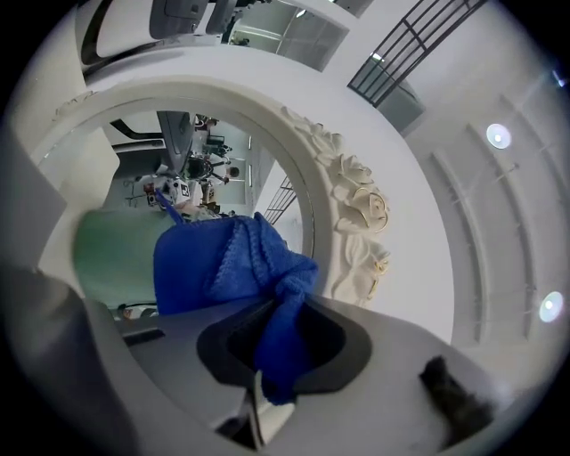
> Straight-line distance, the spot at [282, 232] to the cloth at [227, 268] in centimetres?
494.4 centimetres
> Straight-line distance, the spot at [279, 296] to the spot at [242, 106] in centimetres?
26.5 centimetres
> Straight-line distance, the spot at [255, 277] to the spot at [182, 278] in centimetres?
6.7 centimetres
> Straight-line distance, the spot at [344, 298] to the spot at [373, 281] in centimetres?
3.3 centimetres
